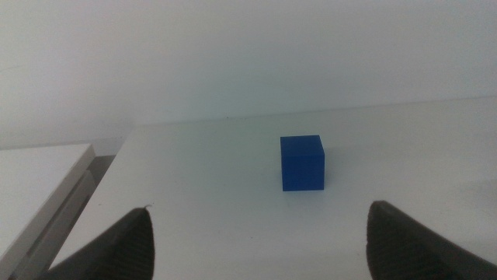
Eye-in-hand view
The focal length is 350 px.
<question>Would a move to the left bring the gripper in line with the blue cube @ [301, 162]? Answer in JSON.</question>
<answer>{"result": false}</answer>
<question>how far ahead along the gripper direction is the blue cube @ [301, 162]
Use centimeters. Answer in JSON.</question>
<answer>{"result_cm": 26.5}</answer>
